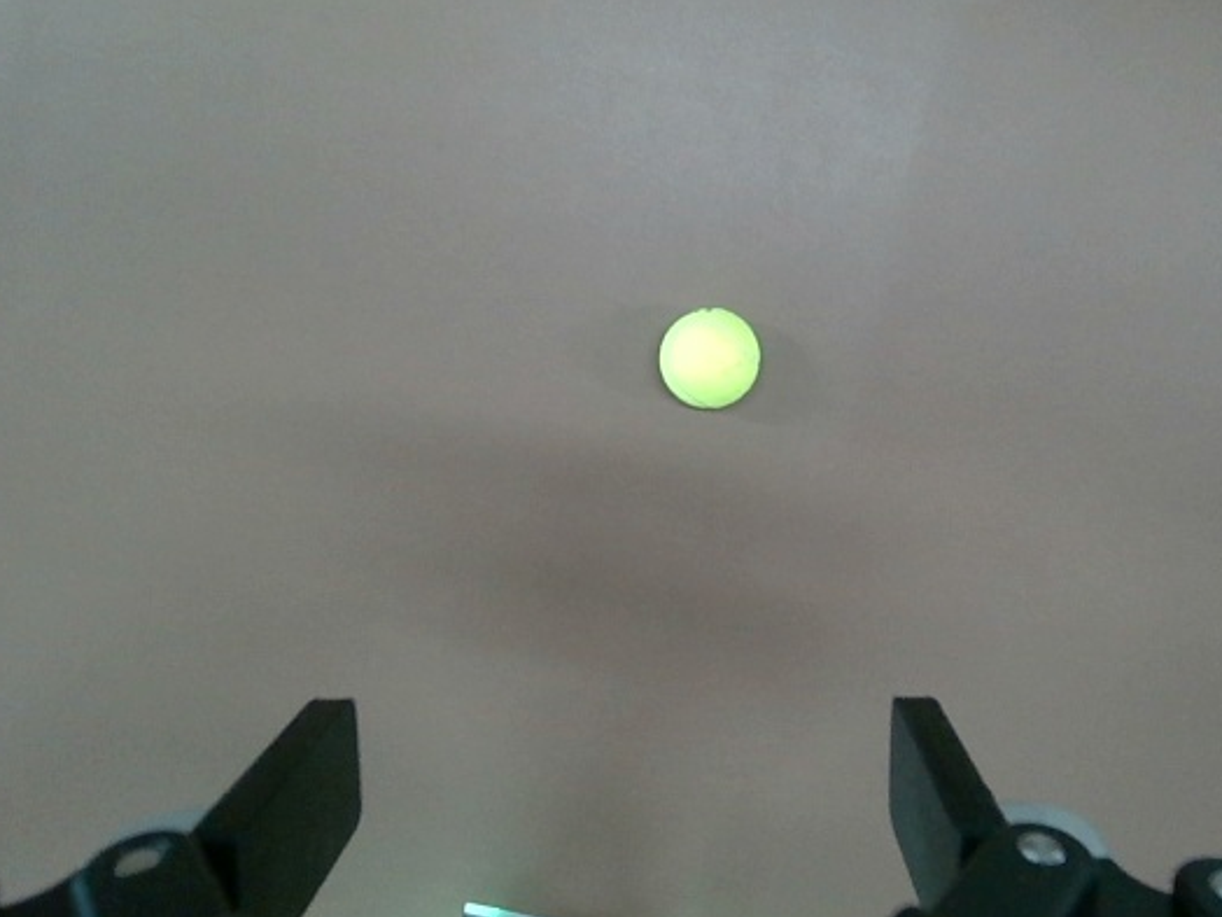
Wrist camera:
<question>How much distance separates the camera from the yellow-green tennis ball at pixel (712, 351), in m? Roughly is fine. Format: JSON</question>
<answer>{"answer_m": 0.58}</answer>
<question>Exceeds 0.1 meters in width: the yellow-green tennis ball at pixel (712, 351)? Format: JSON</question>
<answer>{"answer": false}</answer>
